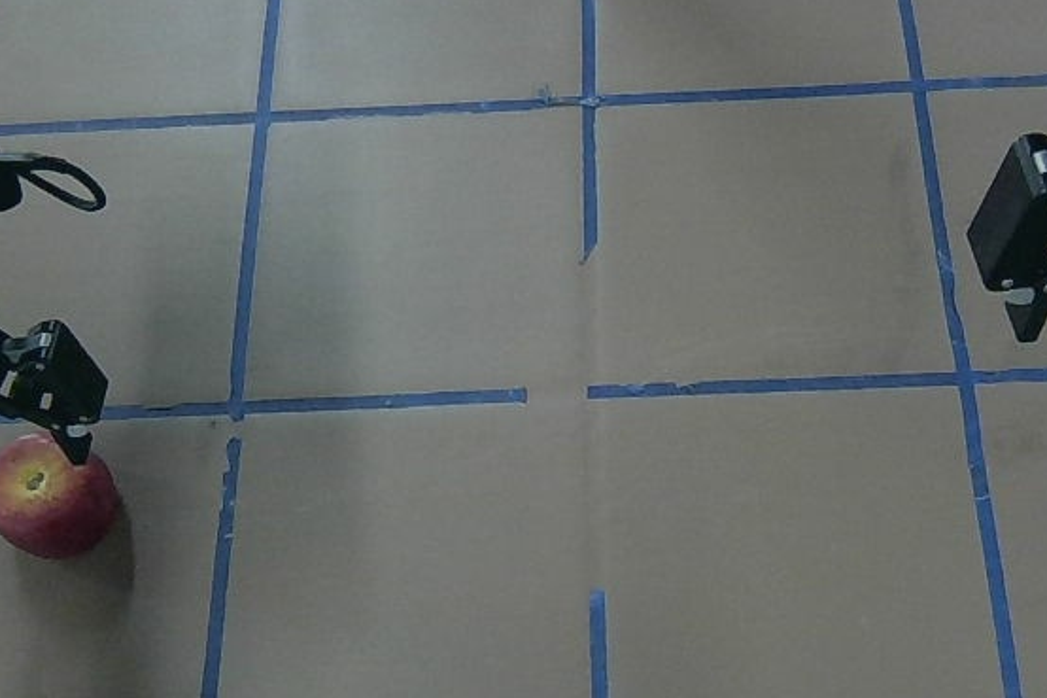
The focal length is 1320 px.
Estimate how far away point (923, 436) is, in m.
0.863
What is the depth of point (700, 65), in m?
0.990
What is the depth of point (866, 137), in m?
0.951
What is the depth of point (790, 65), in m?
0.988
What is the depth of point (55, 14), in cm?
104.4
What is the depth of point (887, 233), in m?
0.922
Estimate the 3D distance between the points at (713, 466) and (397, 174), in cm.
32.0
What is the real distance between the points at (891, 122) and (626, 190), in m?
0.199
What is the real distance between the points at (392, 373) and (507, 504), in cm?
12.4
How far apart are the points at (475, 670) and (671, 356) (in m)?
0.248
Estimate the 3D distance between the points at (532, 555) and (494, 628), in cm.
5.2
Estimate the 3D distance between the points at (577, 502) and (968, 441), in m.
0.257
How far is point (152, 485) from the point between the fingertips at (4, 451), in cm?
12.7
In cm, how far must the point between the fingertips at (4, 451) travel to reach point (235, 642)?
18.1
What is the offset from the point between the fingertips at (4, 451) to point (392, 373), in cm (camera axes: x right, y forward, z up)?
20.5, 13.8, 4.9
